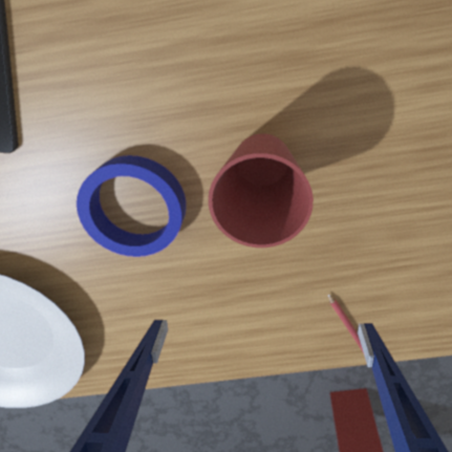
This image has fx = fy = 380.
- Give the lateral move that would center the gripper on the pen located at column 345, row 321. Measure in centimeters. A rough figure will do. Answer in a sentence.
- The lateral move that lines the hand up with the pen located at column 345, row 321 is 9 cm right.
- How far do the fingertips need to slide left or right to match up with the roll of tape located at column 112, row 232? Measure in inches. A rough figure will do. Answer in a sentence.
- For the fingers to line up with the roll of tape located at column 112, row 232, the hand should shift 6 in left.
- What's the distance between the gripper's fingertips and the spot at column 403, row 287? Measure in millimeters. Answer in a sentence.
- The Euclidean distance from the gripper fingertips to the spot at column 403, row 287 is 314 mm.
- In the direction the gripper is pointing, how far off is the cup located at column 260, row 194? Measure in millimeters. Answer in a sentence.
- Projected onto the approach axis, the distance from the fingertips to the cup located at column 260, row 194 comes to 203 mm.
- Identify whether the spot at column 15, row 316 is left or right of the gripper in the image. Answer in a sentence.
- The side of the gripper that the spot at column 15, row 316 is on is the left.
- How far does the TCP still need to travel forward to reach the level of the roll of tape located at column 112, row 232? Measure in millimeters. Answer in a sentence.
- Along the tool axis, the roll of tape located at column 112, row 232 sits beyond the tool tip by 212 mm.
